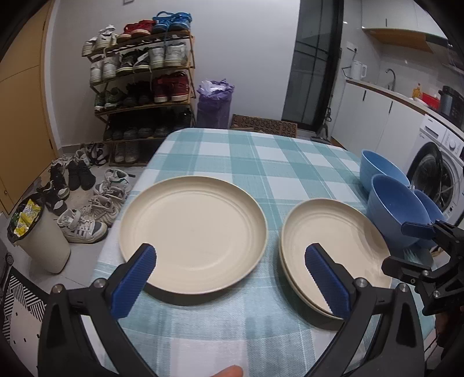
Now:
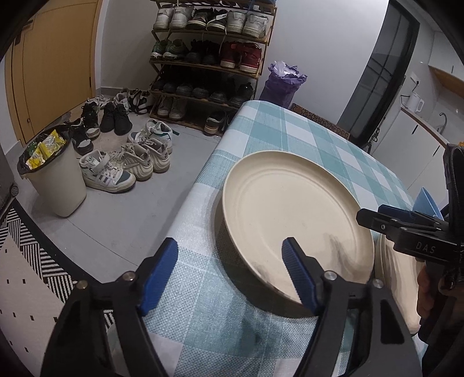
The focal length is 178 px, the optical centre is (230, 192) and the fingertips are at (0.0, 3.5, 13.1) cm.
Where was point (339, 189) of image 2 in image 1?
[236, 192]
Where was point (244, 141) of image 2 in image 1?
[154, 176]
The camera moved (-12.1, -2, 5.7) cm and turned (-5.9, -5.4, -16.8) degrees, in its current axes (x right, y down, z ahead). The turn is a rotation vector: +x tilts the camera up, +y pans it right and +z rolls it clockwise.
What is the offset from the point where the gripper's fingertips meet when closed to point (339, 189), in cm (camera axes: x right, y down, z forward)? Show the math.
In image 1: (236, 192)
Lens distortion: too large to triangulate
Depth ≈ 22.3 cm
Right of the camera ≈ 15.8 cm
Down from the camera ≈ -0.4 cm
From the fingertips = (right, down, depth) - fingertips = (15.8, -0.4, 22.3) - (0.0, 3.5, 13.1) = (15.8, -3.9, 9.2) cm
Between the fingers? no
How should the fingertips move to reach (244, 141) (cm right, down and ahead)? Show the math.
In image 1: (154, 176)
Lens distortion: too large to triangulate
Depth ≈ 27.9 cm
Right of the camera ≈ 2.3 cm
Down from the camera ≈ -8.3 cm
From the fingertips = (right, down, depth) - fingertips = (2.3, -8.3, 27.9) - (0.0, 3.5, 13.1) = (2.3, -11.8, 14.8) cm
Between the fingers? no
